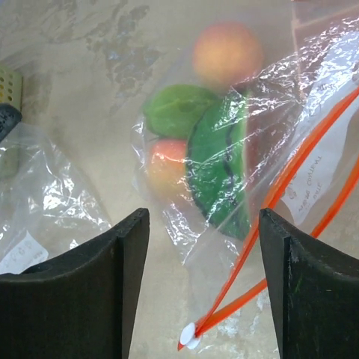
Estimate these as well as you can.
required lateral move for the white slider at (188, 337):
left
